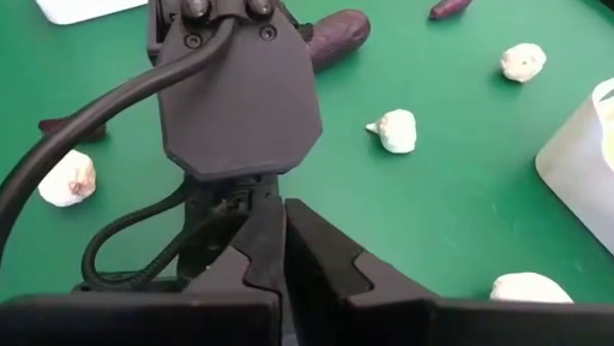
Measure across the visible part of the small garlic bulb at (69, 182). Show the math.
Real size ≈ 4.0 cm
Endpoints: (50, 202), (91, 161)
Size in the image = √((91 - 50)² + (202 - 161)²) = 58 px
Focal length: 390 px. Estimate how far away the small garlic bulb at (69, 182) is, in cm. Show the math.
Depth = focal length · real size / size in the image = 390 · 4.0 / 58 = 26.9 cm
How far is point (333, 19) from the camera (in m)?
0.365
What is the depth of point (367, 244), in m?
0.286
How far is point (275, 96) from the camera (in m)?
0.142
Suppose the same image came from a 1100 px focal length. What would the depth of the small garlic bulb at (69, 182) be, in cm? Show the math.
Depth = focal length · real size / size in the image = 1100 · 4.0 / 58 = 75.9 cm
